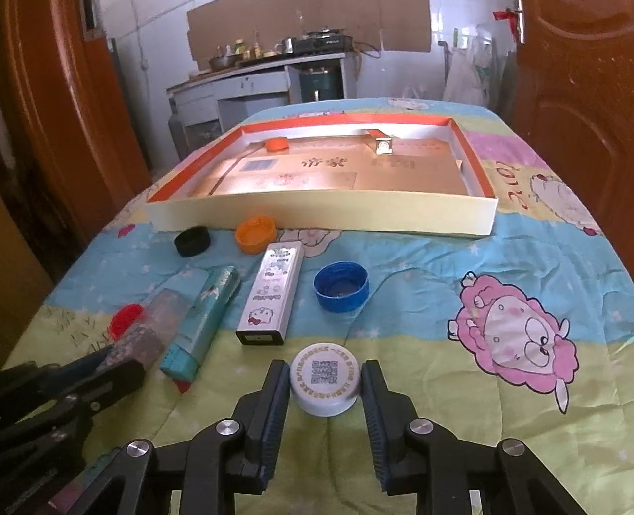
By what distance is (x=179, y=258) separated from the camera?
235 millimetres

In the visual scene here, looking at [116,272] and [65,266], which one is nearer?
[116,272]

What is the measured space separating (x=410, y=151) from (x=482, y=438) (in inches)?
11.88

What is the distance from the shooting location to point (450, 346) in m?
0.139

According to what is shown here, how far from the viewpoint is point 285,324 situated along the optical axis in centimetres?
16.0

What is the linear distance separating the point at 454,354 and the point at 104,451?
197 millimetres

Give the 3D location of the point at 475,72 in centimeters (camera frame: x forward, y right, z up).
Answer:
(109.7, 71.9, 89.2)

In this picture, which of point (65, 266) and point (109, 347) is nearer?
point (109, 347)

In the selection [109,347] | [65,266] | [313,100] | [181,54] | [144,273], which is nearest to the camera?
[109,347]

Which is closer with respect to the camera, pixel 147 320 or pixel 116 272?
pixel 147 320

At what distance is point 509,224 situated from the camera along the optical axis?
208 millimetres

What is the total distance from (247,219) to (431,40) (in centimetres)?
212.8

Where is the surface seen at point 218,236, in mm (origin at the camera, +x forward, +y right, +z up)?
(247, -82, 19)

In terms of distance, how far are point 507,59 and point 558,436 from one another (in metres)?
1.809

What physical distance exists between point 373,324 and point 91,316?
0.710 feet

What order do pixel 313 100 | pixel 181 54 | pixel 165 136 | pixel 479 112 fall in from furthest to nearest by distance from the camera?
1. pixel 165 136
2. pixel 181 54
3. pixel 313 100
4. pixel 479 112

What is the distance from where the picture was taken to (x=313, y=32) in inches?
55.75

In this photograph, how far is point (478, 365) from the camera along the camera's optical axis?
12.7 centimetres

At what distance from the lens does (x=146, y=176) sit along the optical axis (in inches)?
15.30

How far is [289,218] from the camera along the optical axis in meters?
0.231

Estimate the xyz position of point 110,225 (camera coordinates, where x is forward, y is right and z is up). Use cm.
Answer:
(31.3, -25.5, 4.7)

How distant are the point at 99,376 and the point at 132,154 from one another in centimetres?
34.7

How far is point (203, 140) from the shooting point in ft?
6.567
